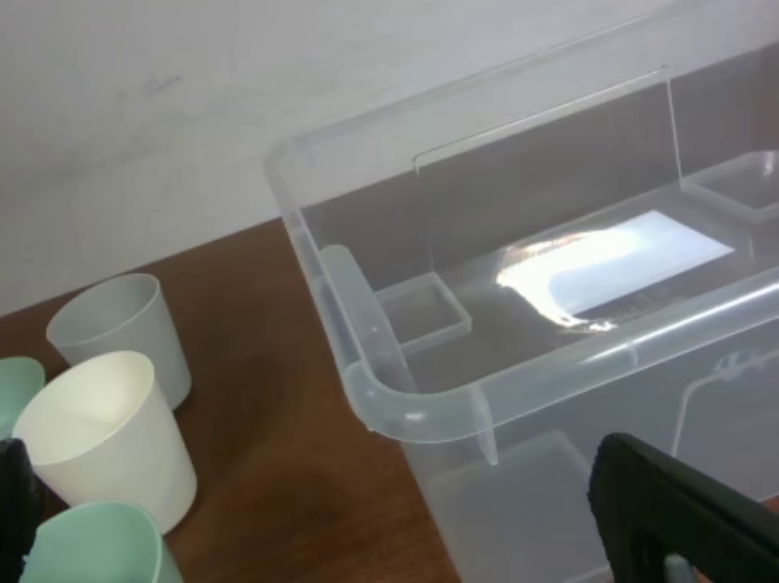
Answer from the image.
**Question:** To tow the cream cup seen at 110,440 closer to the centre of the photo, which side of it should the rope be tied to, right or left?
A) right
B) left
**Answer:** A)

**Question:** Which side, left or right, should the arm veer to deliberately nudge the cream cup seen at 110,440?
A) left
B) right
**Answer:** A)

